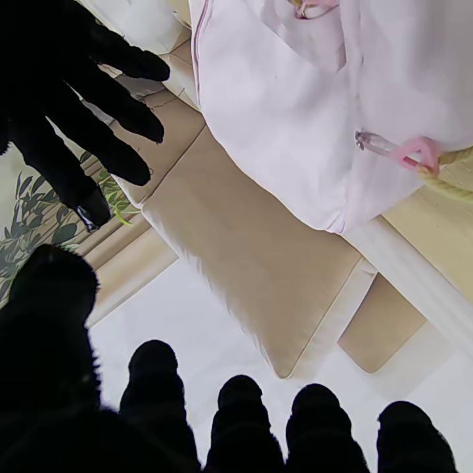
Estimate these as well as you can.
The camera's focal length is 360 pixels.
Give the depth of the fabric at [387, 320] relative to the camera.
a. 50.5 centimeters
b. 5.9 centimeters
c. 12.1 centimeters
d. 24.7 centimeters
a.
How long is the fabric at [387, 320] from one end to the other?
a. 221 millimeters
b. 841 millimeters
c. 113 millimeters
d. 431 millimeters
c.
